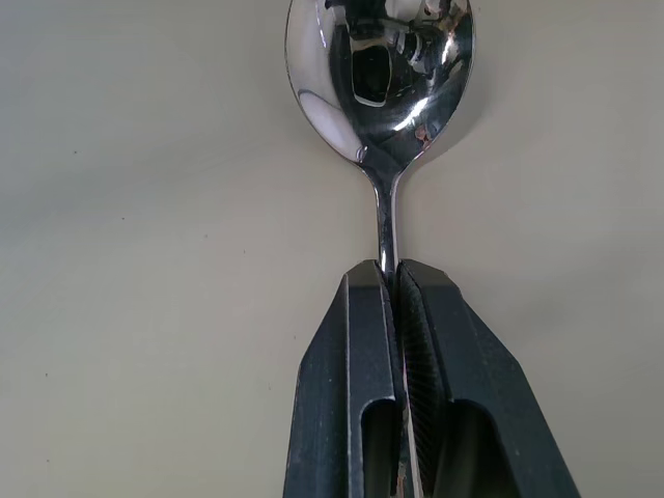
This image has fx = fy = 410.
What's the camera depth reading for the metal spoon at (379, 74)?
9.7 centimetres
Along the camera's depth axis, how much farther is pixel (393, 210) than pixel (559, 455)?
4.6 centimetres
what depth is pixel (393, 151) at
9.8 centimetres
